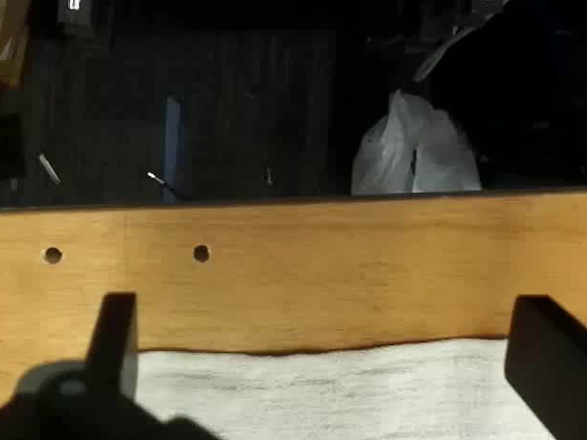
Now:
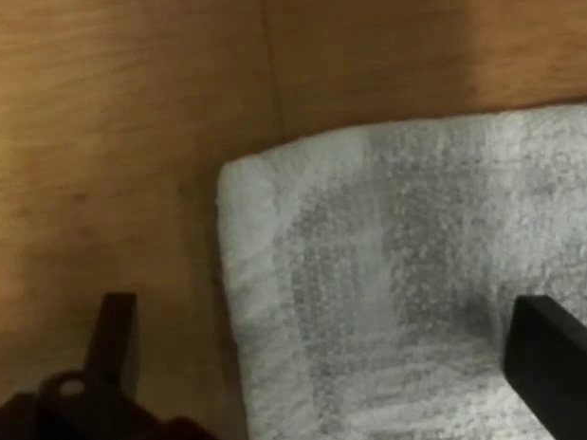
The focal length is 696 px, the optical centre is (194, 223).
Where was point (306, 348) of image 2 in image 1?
hidden
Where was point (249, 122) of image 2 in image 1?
hidden
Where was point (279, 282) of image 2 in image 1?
hidden
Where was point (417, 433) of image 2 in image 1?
out of view
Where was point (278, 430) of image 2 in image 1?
out of view
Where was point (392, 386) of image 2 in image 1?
out of view
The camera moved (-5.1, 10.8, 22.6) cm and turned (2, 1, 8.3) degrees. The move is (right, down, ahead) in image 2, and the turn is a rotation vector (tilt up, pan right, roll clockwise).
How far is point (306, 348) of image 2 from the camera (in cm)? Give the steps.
Same point in image 1: hidden, so can't triangulate
Depth by eye ≈ 16.1 cm
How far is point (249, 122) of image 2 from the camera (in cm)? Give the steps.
Same point in image 1: hidden, so can't triangulate
Depth by eye ≈ 15.7 cm
